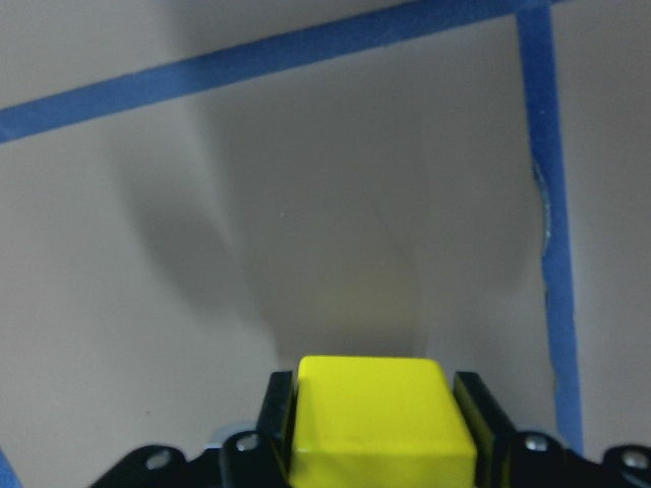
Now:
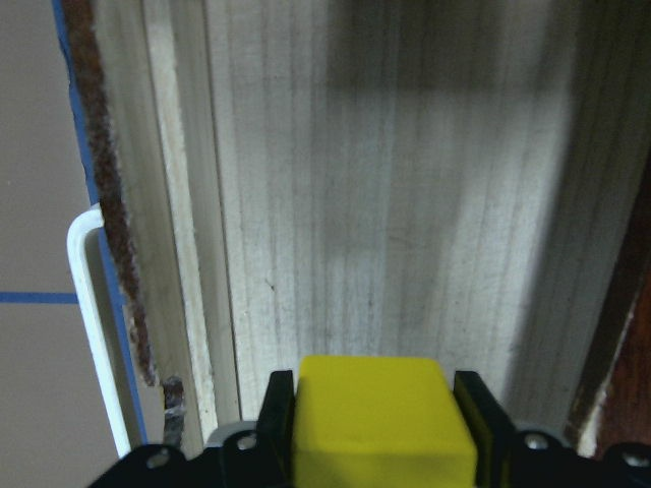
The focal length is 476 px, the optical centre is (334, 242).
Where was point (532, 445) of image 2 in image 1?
on the gripper
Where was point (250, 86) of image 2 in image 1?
out of view
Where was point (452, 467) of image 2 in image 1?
moved
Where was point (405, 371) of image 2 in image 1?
moved
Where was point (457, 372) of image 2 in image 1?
on the gripper
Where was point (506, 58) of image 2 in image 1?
out of view
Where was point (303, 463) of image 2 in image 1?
moved
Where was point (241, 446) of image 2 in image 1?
on the gripper
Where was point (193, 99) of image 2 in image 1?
out of view
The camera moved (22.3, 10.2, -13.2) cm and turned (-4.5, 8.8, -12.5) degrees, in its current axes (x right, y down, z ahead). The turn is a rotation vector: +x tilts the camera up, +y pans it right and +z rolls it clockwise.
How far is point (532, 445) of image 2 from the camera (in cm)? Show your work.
In image 1: it moves with the camera, so can't triangulate
Estimated depth ≈ 10.4 cm
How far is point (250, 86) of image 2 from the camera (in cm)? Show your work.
In image 1: out of view, so can't triangulate
Estimated depth ≈ 19.5 cm
